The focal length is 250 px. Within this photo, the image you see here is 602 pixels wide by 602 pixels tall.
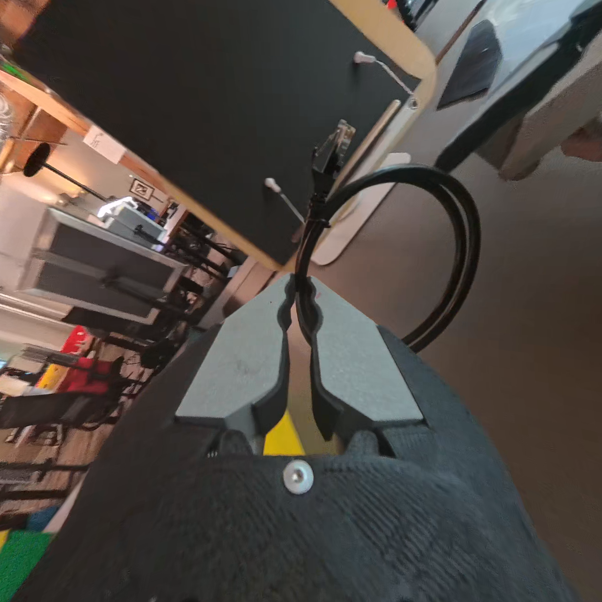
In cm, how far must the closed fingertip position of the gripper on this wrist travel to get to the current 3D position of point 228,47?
34.6

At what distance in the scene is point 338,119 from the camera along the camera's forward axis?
0.319 m

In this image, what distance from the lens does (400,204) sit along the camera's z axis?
37.4 cm

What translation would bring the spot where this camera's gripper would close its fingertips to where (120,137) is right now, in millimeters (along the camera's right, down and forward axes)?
(-228, -193, 168)

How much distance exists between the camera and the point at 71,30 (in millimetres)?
321

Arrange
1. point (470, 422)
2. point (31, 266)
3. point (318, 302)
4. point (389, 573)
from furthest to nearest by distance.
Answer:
point (31, 266) > point (318, 302) > point (470, 422) > point (389, 573)

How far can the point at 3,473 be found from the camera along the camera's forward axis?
42.95 inches

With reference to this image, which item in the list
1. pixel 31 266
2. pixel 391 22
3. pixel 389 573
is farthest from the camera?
pixel 31 266

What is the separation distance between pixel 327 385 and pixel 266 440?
0.251 metres

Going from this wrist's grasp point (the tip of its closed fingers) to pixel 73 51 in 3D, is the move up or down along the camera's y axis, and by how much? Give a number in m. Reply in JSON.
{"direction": "up", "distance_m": 0.302}

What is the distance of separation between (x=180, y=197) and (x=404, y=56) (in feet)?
1.088

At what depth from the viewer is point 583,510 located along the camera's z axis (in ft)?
0.499

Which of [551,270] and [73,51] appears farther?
[73,51]

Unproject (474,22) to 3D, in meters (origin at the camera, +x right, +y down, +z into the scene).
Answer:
(0.308, -0.496, 0.449)

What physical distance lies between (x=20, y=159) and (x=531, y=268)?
7.785m

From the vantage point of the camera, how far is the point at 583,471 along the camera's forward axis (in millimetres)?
158

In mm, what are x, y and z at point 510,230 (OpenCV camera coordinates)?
(209, -70, 253)

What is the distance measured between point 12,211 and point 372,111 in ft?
23.590

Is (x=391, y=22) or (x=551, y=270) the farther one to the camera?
(x=391, y=22)

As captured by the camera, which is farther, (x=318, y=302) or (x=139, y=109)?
(x=139, y=109)

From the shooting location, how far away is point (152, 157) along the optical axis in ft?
1.047

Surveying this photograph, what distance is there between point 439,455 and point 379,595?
29 mm

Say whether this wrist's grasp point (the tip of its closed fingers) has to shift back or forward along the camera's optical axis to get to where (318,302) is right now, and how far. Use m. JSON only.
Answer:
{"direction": "back", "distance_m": 0.045}

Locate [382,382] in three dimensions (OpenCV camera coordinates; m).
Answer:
(0.024, 0.024, 0.074)

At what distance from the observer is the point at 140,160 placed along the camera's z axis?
12.57 inches

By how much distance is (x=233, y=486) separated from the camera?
49mm

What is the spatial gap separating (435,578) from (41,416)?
2.878 m
